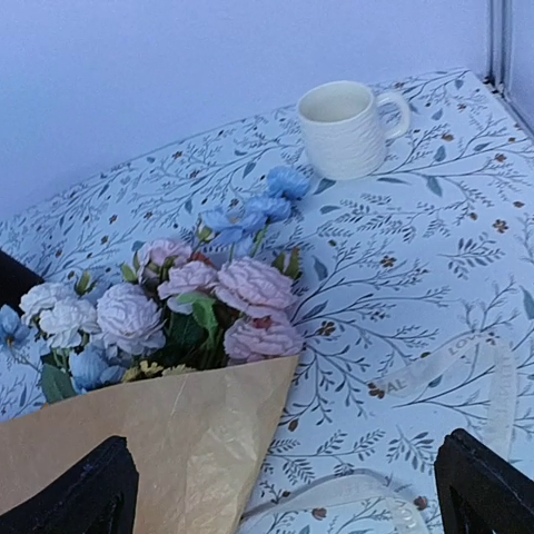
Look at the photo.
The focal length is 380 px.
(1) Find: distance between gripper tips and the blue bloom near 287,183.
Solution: approx. 36 cm
